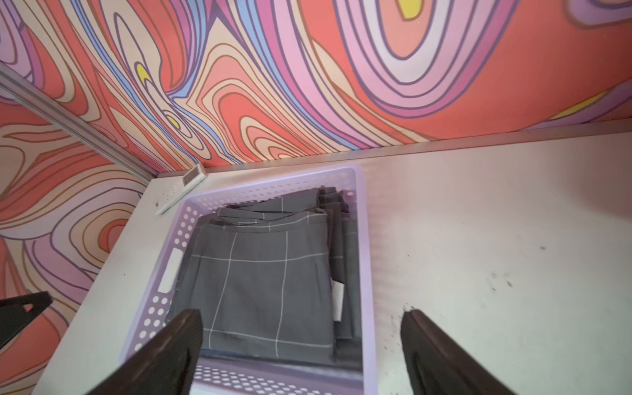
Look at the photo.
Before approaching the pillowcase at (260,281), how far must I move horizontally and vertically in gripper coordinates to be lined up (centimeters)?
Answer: Left: 6.9 cm and down: 15.4 cm
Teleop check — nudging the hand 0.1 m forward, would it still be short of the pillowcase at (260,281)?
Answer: Yes
